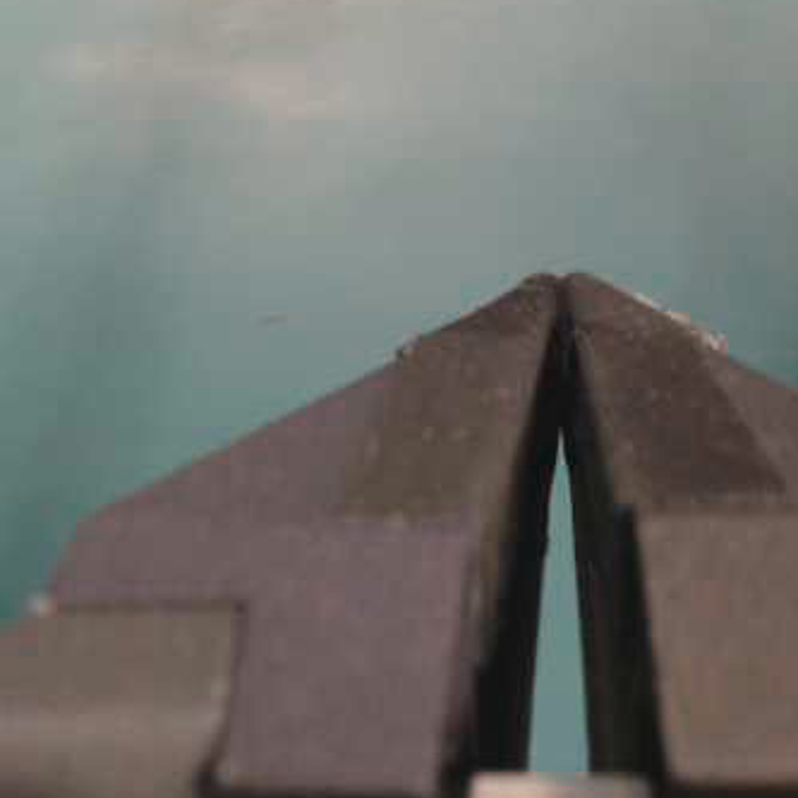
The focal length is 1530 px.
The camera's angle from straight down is 24 degrees.
